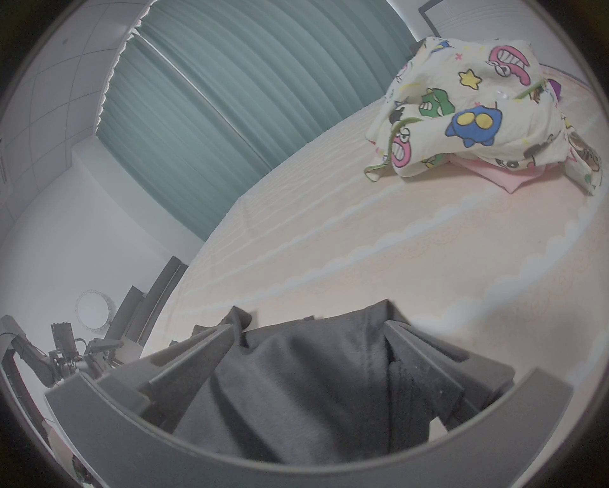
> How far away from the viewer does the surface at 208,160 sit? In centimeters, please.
Depth: 145.9cm.
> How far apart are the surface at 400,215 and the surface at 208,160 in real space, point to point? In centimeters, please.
My estimate is 190.8cm.
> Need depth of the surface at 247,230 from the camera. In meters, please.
Estimated at 0.453m.
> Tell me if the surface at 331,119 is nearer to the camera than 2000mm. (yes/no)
Yes
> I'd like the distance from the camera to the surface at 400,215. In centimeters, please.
The surface at 400,215 sits about 14.8cm away.
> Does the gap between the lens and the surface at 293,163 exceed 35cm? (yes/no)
Yes
